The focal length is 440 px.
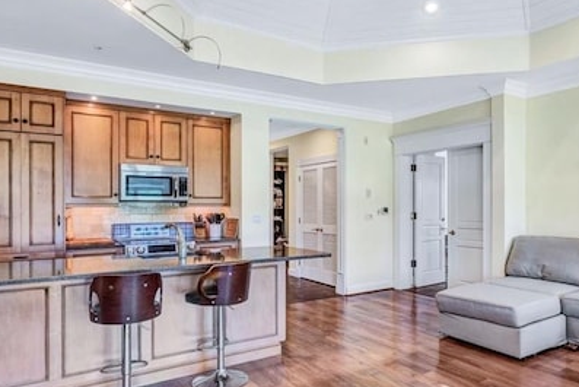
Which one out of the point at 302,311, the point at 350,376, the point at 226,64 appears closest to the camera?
the point at 350,376

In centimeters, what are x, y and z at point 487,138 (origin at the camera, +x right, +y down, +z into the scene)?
(237, -66, 501)

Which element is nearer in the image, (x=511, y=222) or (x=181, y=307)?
(x=181, y=307)

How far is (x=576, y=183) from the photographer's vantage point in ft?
14.4

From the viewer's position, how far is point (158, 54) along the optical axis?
4.17 meters

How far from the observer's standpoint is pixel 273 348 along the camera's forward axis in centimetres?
377

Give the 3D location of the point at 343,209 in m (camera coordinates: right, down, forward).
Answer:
(0.79, 0.23, 6.12)

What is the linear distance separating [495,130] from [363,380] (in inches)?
129

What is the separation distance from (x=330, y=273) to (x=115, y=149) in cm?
370

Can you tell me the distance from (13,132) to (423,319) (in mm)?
4487

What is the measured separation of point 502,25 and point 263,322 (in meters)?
3.68

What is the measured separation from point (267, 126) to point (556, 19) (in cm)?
327

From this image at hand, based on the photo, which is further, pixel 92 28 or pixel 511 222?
pixel 511 222

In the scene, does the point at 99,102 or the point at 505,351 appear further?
the point at 99,102

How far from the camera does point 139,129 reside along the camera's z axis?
5106mm

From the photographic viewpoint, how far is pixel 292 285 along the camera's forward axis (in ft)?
23.4

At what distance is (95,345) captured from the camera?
3.10m

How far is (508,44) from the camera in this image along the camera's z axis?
4.31 m

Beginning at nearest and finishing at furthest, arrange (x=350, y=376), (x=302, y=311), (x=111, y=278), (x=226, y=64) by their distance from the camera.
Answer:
1. (x=111, y=278)
2. (x=350, y=376)
3. (x=226, y=64)
4. (x=302, y=311)

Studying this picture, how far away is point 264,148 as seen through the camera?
543 centimetres

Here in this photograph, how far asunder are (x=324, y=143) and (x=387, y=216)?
1.66 metres

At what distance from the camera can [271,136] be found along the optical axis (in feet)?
26.9

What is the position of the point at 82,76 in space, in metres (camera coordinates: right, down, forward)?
(-1.99, -1.13, 4.54)
